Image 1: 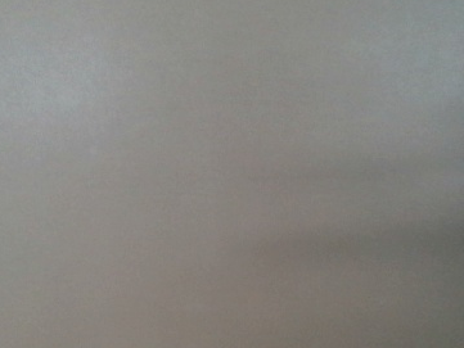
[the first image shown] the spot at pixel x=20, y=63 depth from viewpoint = 0.566 m
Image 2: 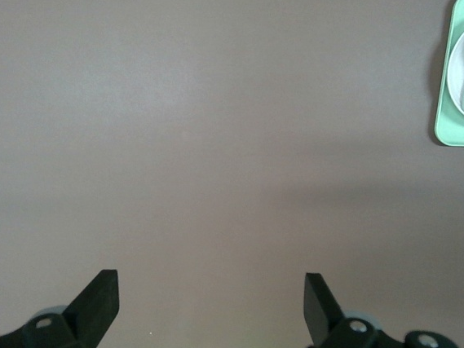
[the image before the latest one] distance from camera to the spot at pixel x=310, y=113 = 0.598 m
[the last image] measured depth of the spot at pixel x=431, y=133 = 0.581 m
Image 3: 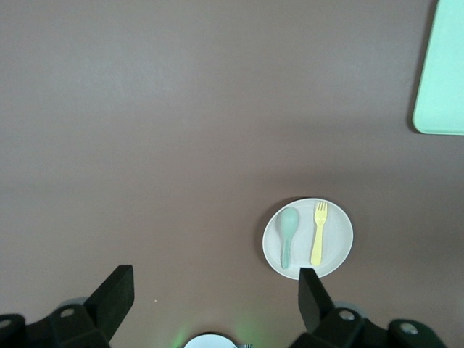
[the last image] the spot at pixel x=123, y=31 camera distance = 0.513 m
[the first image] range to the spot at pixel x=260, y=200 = 0.604 m
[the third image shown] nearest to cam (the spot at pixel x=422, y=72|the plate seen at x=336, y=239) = the spot at pixel x=422, y=72
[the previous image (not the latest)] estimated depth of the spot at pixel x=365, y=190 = 0.604 m
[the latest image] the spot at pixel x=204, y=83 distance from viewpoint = 0.541 m
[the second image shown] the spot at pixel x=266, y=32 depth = 0.556 m
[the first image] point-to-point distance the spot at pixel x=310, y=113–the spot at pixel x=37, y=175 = 0.330 m
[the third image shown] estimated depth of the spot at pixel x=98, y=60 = 0.525 m
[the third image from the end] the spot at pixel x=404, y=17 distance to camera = 0.595 m
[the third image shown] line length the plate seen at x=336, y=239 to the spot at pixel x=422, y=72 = 0.381 m
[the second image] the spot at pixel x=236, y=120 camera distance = 0.586 m
